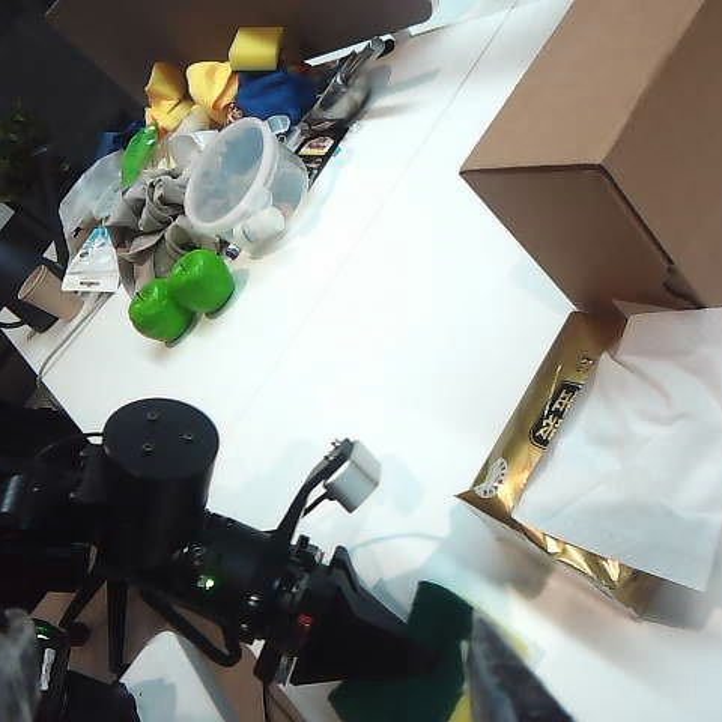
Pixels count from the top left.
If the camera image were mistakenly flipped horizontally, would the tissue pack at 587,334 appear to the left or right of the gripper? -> left
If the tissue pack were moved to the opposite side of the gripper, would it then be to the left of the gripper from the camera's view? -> yes
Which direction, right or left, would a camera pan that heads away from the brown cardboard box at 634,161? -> left
